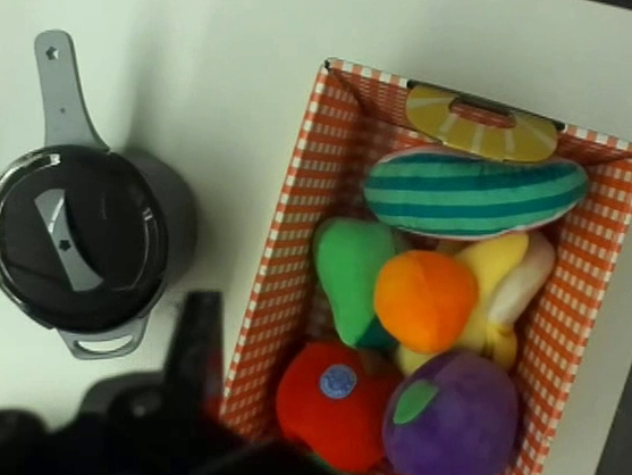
To keep a tool well away from the red plushie located at <331, 396>, on which side of the purple plushie located at <453, 410> should it wait, left or right in the image? -> right
If a vertical line swept across the image from left to right, which would it hit last: the red plushie located at <331, 396> or the orange plushie located at <428, 291>? -> the orange plushie
If a horizontal line swept down the image from its top edge, which would it touch first, the purple plushie located at <453, 410> or the green plushie located at <356, 246>? -> the green plushie
Leave the leftmost of the two items and take the other. Which one gets taken, the green plushie located at <356, 246> or the purple plushie located at <453, 410>? -> the purple plushie
Pulling the orange plushie located at <428, 291> toward the side edge of the photo it's farthest from: right or left? -> left
